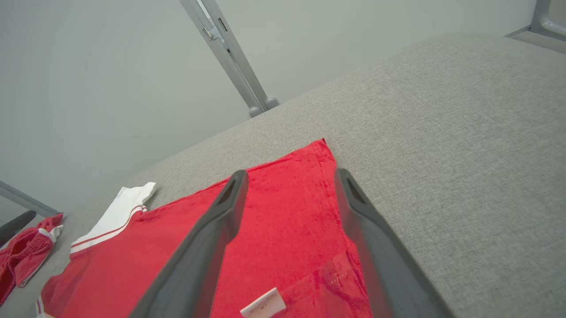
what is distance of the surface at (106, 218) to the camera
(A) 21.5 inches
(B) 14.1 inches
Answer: B
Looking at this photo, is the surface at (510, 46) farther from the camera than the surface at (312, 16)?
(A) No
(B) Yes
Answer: A
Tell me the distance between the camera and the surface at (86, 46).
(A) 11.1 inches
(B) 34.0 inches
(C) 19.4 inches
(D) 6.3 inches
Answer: C
